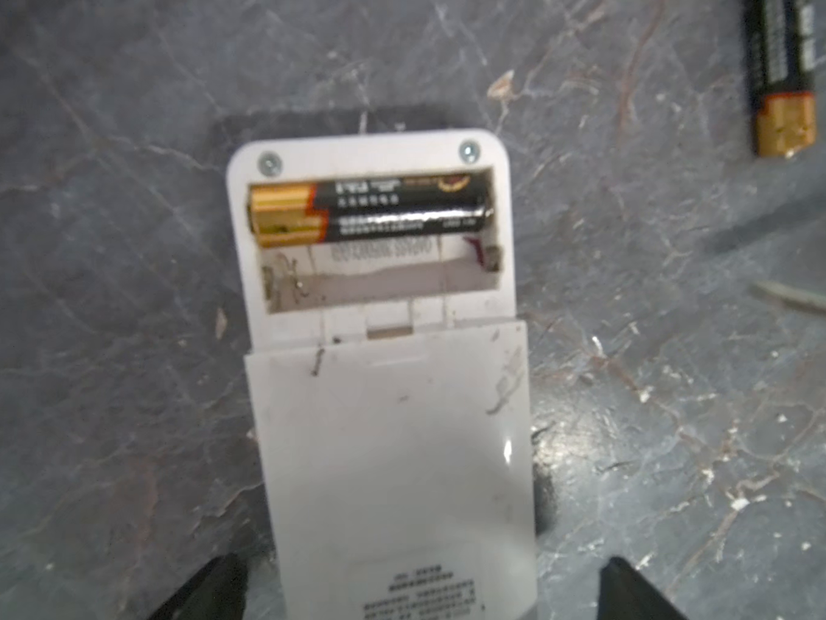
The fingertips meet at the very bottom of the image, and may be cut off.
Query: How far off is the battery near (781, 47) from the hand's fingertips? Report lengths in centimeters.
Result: approx. 13.9 cm
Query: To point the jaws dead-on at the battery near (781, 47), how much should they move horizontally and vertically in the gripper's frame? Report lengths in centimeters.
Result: right: 8.2 cm, then up: 10.3 cm
